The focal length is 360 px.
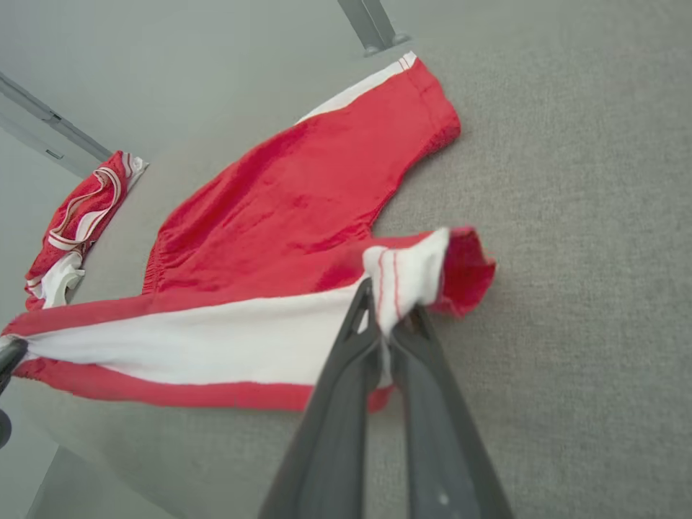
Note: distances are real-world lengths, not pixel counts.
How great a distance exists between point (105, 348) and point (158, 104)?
3.315 feet

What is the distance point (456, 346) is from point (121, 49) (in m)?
1.081

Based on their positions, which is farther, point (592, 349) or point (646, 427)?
point (592, 349)

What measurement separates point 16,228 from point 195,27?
0.721 metres

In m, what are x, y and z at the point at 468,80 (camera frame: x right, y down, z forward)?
(0.100, -0.146, 0.282)

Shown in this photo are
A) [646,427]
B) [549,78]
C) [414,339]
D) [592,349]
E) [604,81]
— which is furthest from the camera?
[549,78]

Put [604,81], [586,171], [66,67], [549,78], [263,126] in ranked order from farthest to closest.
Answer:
1. [66,67]
2. [263,126]
3. [549,78]
4. [604,81]
5. [586,171]

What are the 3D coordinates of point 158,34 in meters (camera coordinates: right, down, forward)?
(-0.425, -0.514, 0.825)

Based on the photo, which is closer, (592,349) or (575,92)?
(592,349)

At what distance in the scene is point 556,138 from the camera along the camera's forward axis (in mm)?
209

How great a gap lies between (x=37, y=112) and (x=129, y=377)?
1.289m

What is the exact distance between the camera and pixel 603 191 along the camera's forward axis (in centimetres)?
17.8

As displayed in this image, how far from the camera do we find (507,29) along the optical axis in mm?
294

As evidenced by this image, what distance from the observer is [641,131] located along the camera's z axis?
0.596 ft

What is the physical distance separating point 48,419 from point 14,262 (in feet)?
2.586

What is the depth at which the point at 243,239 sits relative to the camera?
12.32 inches

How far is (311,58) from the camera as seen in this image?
2.565 feet

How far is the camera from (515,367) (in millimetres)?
165

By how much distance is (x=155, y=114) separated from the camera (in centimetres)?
105.9

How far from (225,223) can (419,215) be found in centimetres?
19.5

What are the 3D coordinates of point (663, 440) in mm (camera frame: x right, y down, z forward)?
(123, 70, 125)

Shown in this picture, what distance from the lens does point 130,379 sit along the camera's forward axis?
8.40 inches

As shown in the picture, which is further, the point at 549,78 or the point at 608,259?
the point at 549,78
